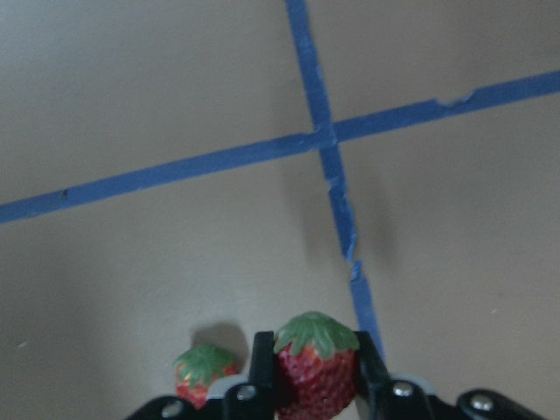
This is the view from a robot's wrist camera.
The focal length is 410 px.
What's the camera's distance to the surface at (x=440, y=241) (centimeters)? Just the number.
19.8

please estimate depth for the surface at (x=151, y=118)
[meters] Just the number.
0.201

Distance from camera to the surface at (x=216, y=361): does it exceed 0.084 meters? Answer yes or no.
Yes

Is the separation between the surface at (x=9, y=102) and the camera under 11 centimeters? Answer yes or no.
No

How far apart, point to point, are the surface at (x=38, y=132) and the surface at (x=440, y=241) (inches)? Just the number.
8.2

